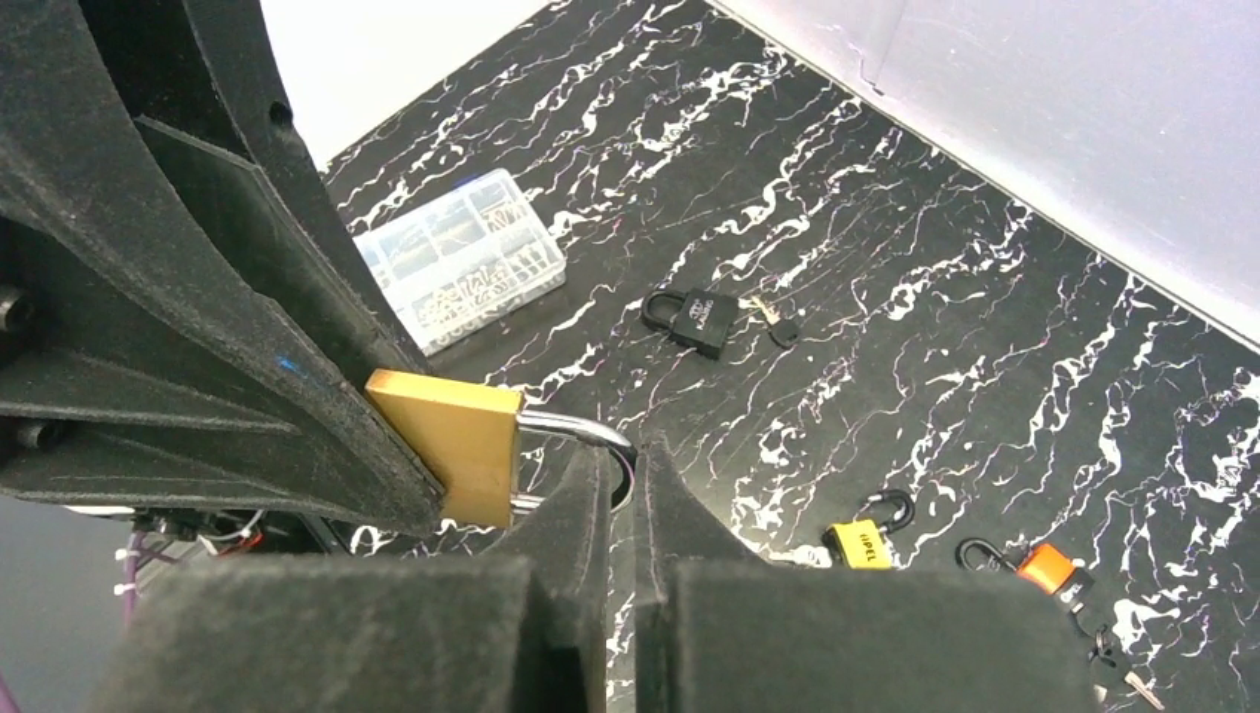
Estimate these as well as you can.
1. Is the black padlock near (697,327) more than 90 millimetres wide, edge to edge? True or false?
false
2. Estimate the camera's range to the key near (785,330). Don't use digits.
six hundred fourteen millimetres
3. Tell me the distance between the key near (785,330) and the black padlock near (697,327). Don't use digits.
eighty-nine millimetres
